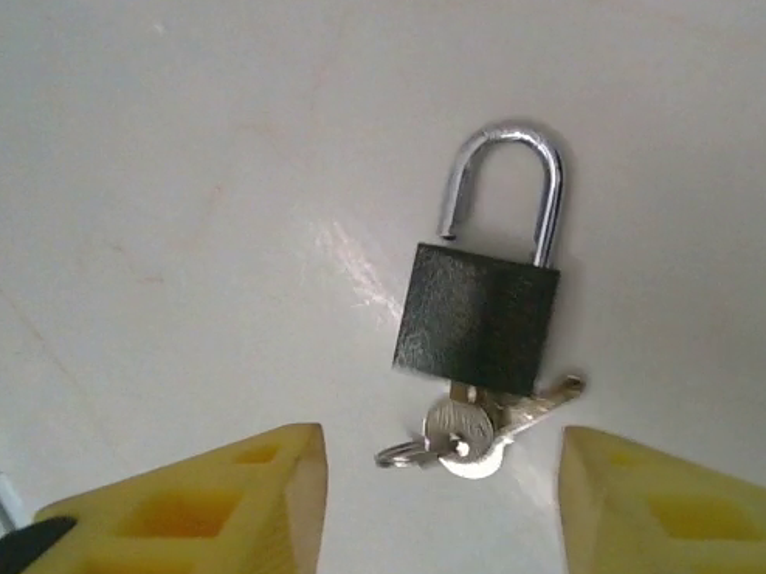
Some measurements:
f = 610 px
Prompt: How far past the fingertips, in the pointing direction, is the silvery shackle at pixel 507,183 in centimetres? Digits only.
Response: 6.3

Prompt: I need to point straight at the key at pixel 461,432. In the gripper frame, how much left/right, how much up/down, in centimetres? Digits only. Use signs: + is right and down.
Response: 0.5, 3.4

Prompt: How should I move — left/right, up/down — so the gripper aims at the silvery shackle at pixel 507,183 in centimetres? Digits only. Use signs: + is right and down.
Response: 1.5, -2.0

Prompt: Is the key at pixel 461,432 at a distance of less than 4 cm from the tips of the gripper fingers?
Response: No.

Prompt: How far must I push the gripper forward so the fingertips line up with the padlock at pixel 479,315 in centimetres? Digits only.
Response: 4.3

